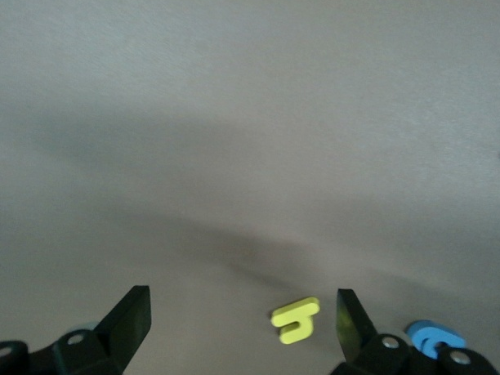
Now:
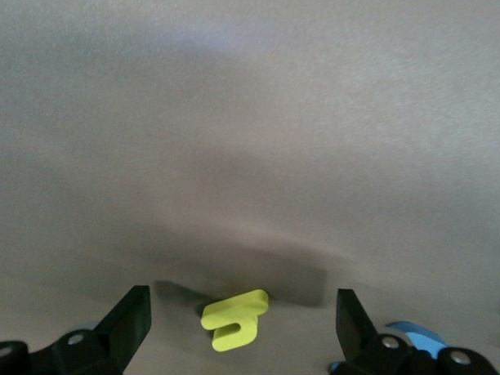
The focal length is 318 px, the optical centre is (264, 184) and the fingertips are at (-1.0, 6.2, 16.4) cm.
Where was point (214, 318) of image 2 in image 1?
[281, 318]
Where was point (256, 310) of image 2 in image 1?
[311, 311]
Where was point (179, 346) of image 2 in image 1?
[252, 341]
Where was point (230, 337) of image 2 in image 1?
[293, 333]
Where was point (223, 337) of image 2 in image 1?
[288, 333]
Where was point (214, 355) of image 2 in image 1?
[282, 347]
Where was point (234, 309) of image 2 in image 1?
[294, 310]
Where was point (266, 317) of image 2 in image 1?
[319, 316]
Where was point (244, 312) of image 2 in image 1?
[302, 313]
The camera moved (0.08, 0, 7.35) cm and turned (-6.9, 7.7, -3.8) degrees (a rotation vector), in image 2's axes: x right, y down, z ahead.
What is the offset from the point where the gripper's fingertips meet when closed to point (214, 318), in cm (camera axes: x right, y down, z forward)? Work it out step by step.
Same point in image 1: (281, 318)
Lens distortion: small
Corrected for the turn = (281, 318) rotated by (6.9, -7.7, 3.8) degrees = (231, 275)
Shift in y = 275 − 318 = -43 px
Pixels from centre = 275 − 184 = 91 px
Depth = (focal length × move down − pixels from centre × move ahead) / shift = (318 × 0 − 91 × 7.35) / (-43) = (0 − 668.85) / (-43) = -668.85 / (-43) = 15.6 cm
Right of the camera = (x − centre x) × depth / focal length = (214 − 264) × 15.6 / 318 = -2.5 cm
Down from the camera = (y − centre y) × depth / focal length = (318 − 184) × 15.6 / 318 = 6.6 cm
Offset = (right, down, depth) − fingertips = (-2.5, 6.6, 15.6) − (-1.0, 6.2, 16.4) = (-1.5, 0.4, -0.8) cm
Would closing now pinch that exact spot? yes
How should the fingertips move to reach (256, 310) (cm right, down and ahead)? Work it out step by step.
Same point in image 1: (311, 311)
Lens distortion: small
Corrected for the turn = (311, 311) rotated by (6.9, -7.7, 3.8) degrees = (260, 269)
Shift in y = 269 − 310 = -41 px
Pixels from centre = 269 − 184 = 85 px
Depth = (focal length × move down − pixels from centre × move ahead) / shift = (318 × 0 − 85 × 7.35) / (-41) = (0 − 624.75) / (-41) = -624.75 / (-41) = 15.2 cm
Right of the camera = (x − centre x) × depth / focal length = (256 − 264) × 15.2 / 318 = -0.4 cm
Down from the camera = (y − centre y) × depth / focal length = (310 − 184) × 15.2 / 318 = 6.0 cm
Offset = (right, down, depth) − fingertips = (-0.4, 6.0, 15.2) − (-1.0, 6.2, 16.4) = (0.6, -0.2, -1.2) cm
Would closing now pinch that exact spot? yes
